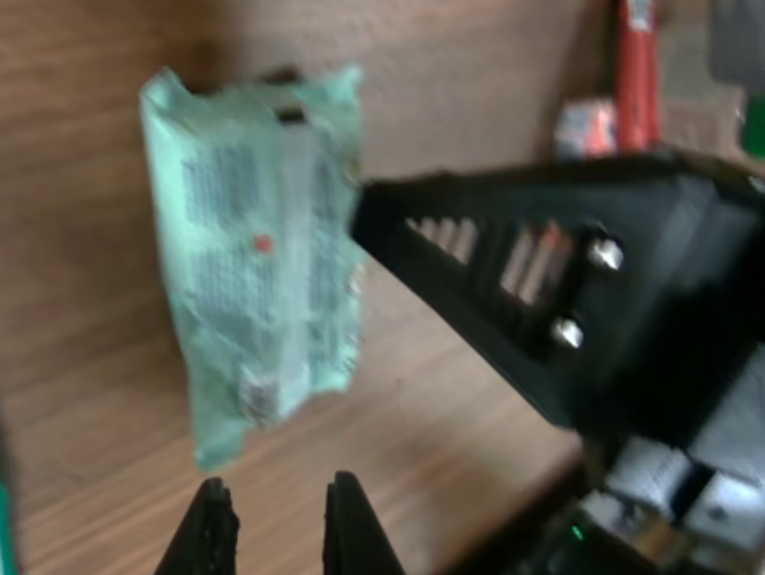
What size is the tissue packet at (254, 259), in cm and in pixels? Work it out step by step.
Actual size: about 10.9 cm
Edge pixels: (251, 83), (258, 428)
Size in the image = sqrt((258 - 251)^2 + (428 - 83)^2) = 345 px
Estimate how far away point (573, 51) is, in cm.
27.9
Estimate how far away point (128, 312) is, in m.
0.19
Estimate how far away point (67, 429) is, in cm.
19.3
